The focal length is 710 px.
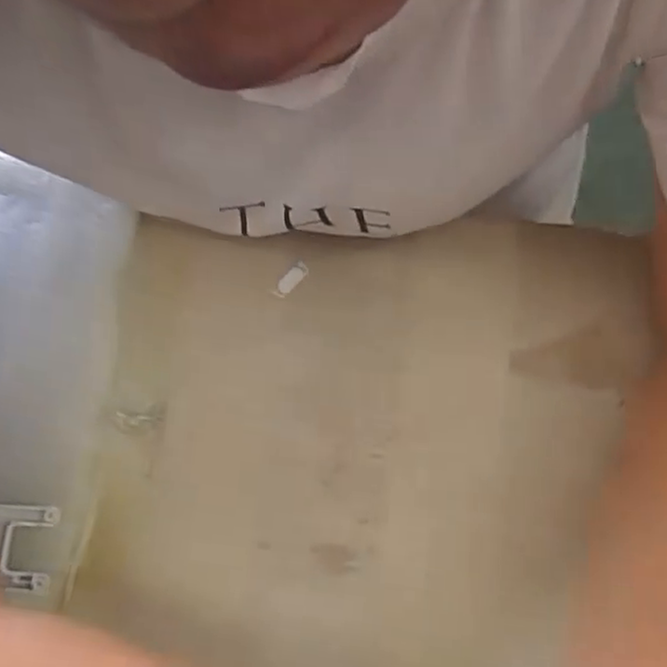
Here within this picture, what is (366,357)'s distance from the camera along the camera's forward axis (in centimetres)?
37.7

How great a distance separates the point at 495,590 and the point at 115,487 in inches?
7.69

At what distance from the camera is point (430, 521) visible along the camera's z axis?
360 millimetres

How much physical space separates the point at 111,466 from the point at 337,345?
13.1 centimetres

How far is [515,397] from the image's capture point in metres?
0.369

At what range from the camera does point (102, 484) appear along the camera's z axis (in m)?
0.357

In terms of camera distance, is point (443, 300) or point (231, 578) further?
point (443, 300)

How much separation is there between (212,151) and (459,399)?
0.176 metres

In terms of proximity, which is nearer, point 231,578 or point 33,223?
point 231,578

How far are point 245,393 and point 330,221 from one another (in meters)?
0.100

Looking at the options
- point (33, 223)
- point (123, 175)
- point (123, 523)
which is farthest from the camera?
point (33, 223)

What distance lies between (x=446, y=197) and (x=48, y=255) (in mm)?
220

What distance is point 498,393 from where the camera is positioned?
1.215 feet

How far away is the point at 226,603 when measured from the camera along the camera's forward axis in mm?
338

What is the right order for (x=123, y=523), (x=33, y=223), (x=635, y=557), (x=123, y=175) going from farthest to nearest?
1. (x=33, y=223)
2. (x=123, y=523)
3. (x=123, y=175)
4. (x=635, y=557)

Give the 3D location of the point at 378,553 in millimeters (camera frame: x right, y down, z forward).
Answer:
(22, 110, 354)

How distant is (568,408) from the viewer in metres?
0.361

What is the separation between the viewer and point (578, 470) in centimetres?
35.4

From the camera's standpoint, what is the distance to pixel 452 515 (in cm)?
36.2

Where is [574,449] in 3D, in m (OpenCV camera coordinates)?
(0.121, 0.058, 0.357)

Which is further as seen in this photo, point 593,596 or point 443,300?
point 443,300

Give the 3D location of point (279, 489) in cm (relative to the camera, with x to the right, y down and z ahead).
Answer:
(-2.7, 7.9, 35.8)
